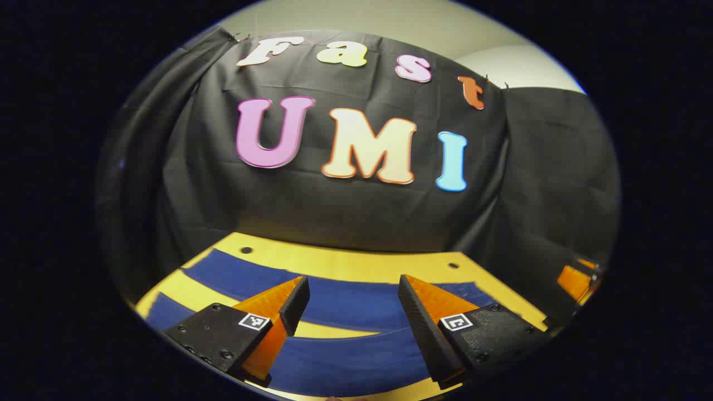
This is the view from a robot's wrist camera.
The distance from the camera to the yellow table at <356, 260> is 58cm.
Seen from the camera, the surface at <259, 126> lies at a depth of 51cm.
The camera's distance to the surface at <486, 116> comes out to 61cm.
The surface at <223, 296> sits 27cm from the camera.
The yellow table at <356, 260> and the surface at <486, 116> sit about 98cm from each other.
